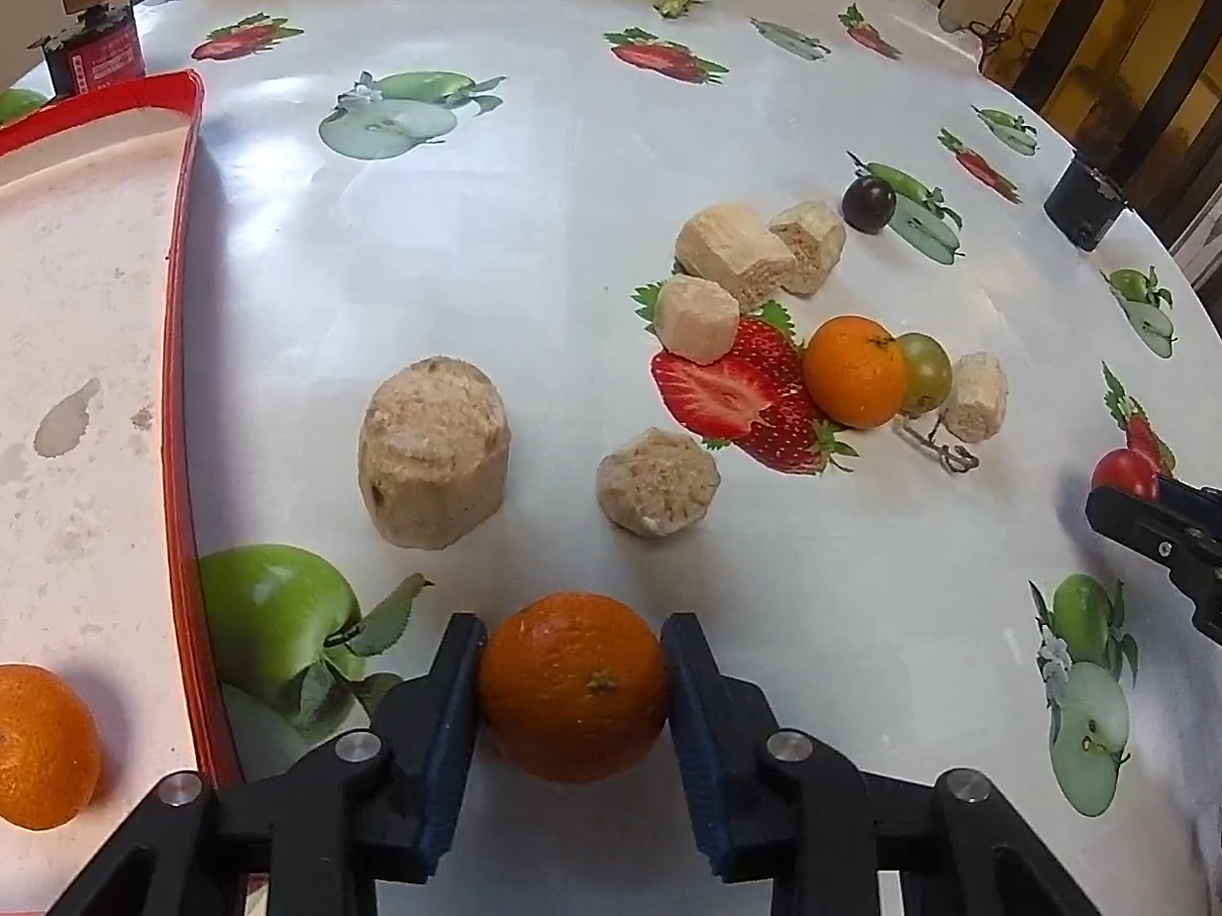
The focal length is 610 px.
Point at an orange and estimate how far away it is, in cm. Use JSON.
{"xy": [573, 699], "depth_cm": 9.6}
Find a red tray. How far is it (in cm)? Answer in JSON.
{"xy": [107, 378], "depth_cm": 14.0}
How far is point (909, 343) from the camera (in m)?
0.18
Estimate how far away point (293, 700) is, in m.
0.12
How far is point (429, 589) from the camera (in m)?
0.13
